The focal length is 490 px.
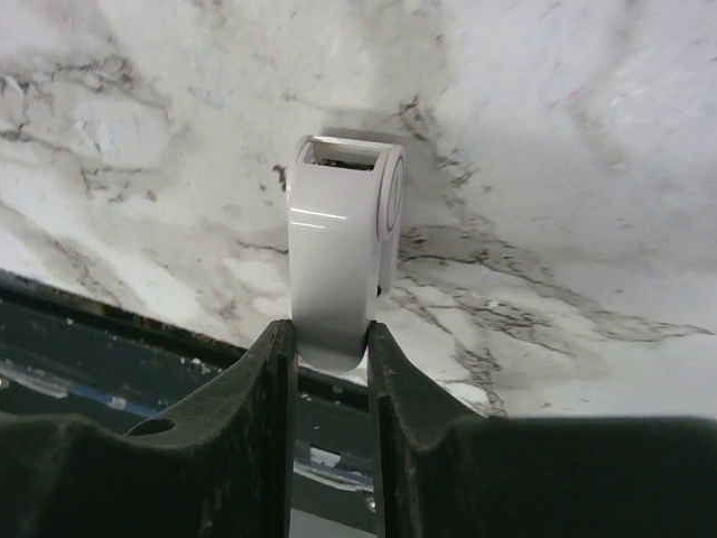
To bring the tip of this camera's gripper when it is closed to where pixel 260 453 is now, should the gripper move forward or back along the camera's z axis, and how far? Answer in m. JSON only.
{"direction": "back", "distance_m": 0.065}

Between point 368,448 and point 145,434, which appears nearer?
point 145,434

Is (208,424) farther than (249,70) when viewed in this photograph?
No

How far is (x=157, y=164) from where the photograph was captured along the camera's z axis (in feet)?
0.537

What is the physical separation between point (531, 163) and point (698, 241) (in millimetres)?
53

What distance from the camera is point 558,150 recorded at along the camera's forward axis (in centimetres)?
13.0

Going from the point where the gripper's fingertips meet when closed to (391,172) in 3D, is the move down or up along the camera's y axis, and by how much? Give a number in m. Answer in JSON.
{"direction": "up", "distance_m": 0.044}

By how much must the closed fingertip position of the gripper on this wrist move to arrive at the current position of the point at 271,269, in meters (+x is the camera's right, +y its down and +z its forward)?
(-0.025, -0.020, 0.033)

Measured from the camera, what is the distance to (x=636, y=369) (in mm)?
172

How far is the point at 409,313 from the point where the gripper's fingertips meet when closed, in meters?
0.041

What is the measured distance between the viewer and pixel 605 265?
5.85 inches

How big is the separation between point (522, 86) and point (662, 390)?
0.125m

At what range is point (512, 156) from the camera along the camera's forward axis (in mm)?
133

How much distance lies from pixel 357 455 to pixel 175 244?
0.476 feet

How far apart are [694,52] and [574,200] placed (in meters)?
0.043

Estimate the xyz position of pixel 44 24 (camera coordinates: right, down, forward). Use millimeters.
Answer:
(-93, -72, 140)

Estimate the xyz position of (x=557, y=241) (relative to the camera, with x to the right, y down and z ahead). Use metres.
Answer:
(0.060, -0.008, 0.147)

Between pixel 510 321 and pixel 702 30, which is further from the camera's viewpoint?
pixel 510 321

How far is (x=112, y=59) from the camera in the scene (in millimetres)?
143

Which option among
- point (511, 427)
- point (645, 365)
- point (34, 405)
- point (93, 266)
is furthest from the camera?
point (34, 405)

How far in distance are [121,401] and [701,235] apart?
0.284 metres

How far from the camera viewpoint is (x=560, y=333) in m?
0.169

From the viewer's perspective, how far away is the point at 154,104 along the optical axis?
5.87 inches

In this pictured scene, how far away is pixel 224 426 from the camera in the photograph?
0.232 ft

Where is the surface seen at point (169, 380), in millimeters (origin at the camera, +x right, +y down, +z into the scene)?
(-98, 58, 248)

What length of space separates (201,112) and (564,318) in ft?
0.444

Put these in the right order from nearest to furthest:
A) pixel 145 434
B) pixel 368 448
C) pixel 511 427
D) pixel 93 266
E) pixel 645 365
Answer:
pixel 511 427
pixel 145 434
pixel 645 365
pixel 93 266
pixel 368 448
